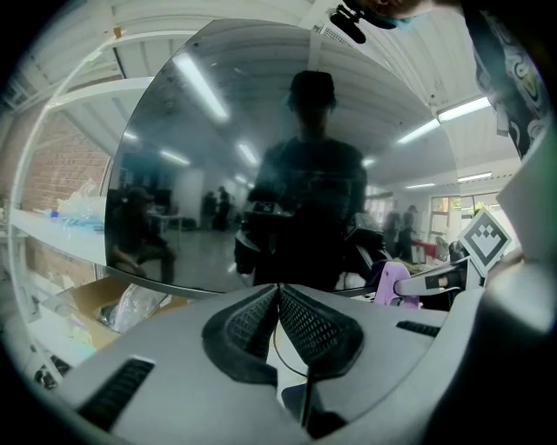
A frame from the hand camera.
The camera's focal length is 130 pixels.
How far is point (x=297, y=332) away from point (x=295, y=336) (mm)? 5
Could you estimate how far point (x=295, y=336) is from the camera (mm)? 77
I need to know if point (x=297, y=332) is closer than 130 millimetres to the camera. Yes
